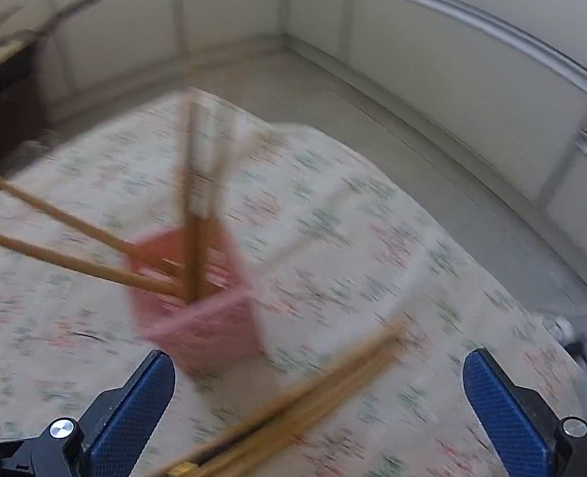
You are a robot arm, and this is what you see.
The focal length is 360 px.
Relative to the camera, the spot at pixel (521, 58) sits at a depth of 52.9 centimetres.
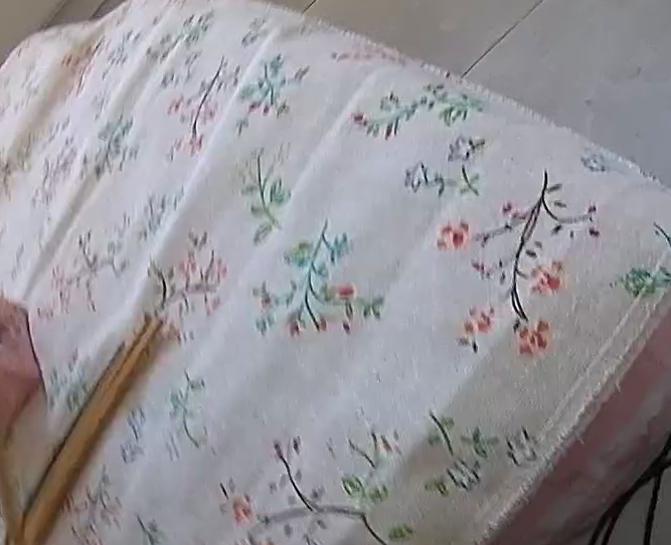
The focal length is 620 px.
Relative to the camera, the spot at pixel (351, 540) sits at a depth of 17.6 centimetres.
